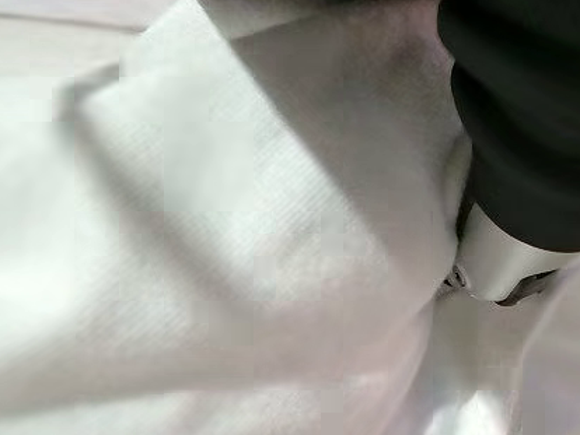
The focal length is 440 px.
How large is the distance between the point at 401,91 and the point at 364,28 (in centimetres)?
1.2

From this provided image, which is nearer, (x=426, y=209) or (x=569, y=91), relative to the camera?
(x=569, y=91)

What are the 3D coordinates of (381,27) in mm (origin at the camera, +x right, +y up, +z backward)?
(16, 33, -74)

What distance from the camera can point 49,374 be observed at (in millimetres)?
81

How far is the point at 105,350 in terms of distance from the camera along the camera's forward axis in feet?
0.253

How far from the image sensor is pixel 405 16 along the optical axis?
0.247ft

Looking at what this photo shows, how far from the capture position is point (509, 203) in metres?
0.065

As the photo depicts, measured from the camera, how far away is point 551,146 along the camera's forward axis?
0.061m

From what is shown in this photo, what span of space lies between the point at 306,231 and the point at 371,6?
0.042 meters

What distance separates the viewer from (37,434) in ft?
0.284

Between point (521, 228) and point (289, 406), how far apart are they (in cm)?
5.1

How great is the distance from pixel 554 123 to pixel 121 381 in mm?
80

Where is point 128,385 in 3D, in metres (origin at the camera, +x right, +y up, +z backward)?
(-0.027, -0.029, -0.081)

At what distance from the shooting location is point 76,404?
0.277ft

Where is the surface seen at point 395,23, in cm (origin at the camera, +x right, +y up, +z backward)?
(1.9, 3.4, -7.5)

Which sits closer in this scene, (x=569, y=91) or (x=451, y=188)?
(x=569, y=91)

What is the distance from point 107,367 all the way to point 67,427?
0.016 m

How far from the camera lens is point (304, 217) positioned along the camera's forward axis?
6.6 cm

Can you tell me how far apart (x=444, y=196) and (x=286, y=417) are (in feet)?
0.158

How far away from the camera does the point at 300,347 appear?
0.241 ft
